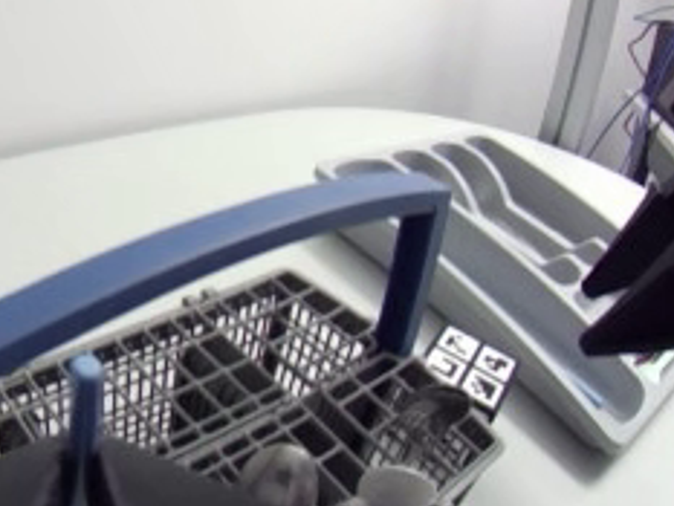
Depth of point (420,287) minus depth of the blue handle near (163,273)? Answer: Around 12.2 cm deeper.
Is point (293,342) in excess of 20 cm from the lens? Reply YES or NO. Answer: YES
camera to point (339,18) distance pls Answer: 88.3 cm.
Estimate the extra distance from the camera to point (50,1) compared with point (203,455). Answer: Point (50,1) is farther by 36.0 cm.
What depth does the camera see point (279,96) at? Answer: Somewhere near 87.8 cm.
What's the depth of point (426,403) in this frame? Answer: I'd say 27.1 cm.
